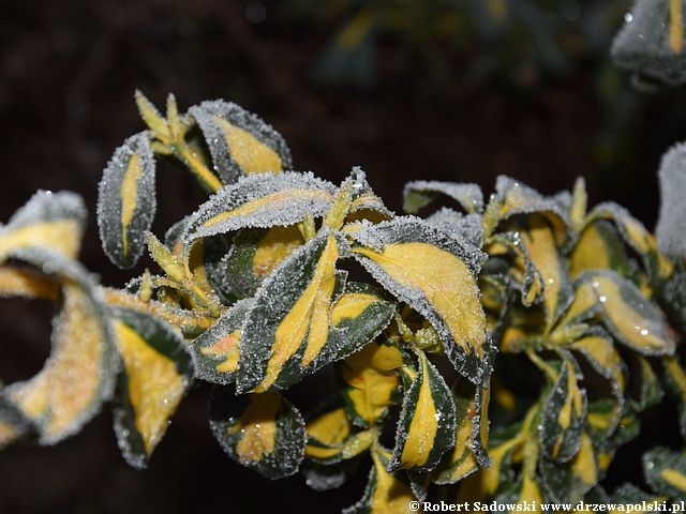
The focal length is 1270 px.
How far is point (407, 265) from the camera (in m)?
0.221
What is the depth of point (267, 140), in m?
0.263
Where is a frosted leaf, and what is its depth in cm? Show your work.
Position in the image: (432, 283)
Edge pixels: (383, 223), (486, 360)
Apparent size = √((486 − 383)² + (360 − 223)²) = 171 px
Real size ≈ 3.0 cm
Distance from the camera = focal length × real size ÷ apparent size = 1270 × 3.0 ÷ 171 = 22.3 cm
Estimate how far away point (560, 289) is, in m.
0.265
